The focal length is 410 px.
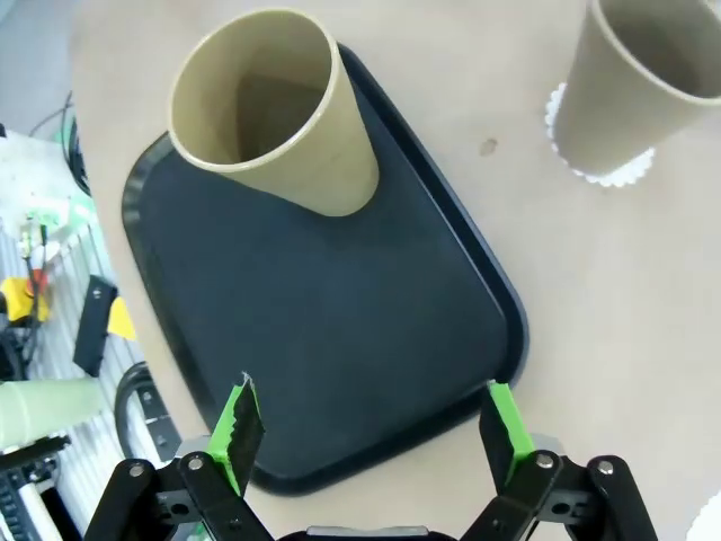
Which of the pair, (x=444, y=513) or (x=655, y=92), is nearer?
(x=655, y=92)

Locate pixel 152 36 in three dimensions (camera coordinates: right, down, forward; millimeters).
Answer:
(-253, -289, 372)

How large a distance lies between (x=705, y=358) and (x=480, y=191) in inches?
9.14

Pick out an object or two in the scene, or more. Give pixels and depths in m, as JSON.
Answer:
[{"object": "black tray", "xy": [383, 339], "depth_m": 0.293}]

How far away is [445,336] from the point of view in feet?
0.928

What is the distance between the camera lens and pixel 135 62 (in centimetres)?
37.3

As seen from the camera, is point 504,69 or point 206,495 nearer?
point 206,495

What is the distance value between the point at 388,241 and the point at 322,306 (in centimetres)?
6.8

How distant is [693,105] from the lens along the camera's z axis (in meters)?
0.125

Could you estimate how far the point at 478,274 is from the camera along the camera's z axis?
281 mm

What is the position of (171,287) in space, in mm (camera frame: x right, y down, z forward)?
(-173, 5, 333)

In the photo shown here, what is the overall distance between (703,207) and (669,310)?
0.306 feet

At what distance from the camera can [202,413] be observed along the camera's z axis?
1.021ft

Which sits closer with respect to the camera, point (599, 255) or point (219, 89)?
point (219, 89)

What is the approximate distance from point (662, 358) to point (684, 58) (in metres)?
0.215

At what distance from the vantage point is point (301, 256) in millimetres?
310

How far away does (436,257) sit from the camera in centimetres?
28.8

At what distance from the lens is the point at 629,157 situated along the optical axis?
220 mm
